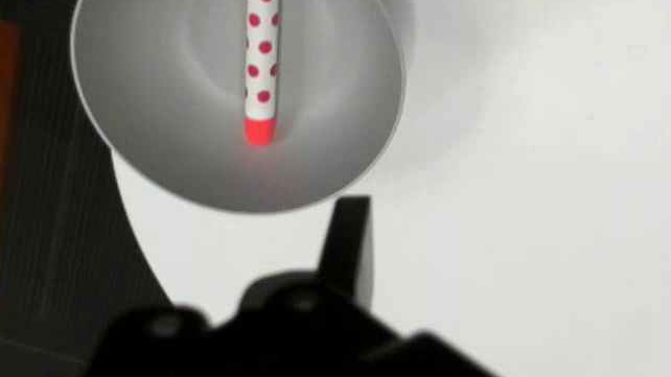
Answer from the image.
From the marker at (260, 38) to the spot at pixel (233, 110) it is 6 centimetres.
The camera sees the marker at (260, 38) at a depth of 43 centimetres.
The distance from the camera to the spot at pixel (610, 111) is 46 centimetres.
